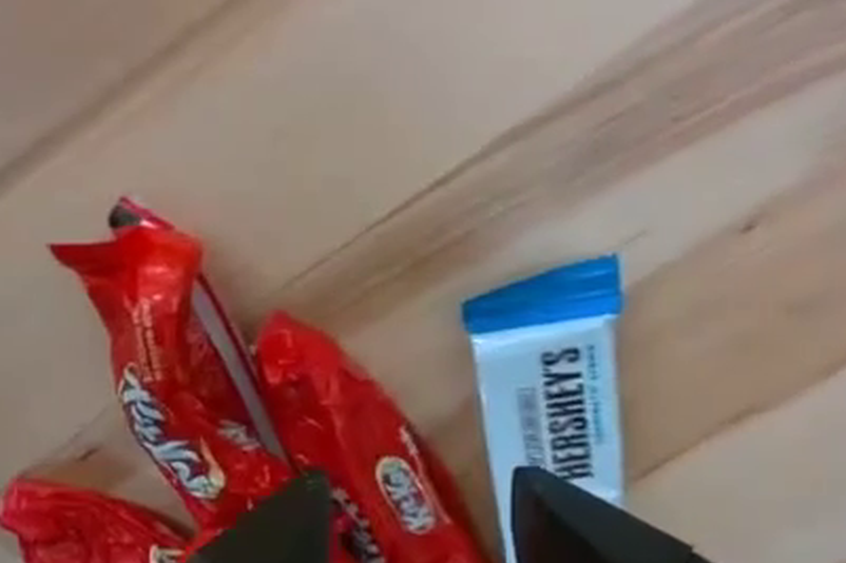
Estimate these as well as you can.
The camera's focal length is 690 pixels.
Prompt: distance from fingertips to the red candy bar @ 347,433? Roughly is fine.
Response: 3 cm

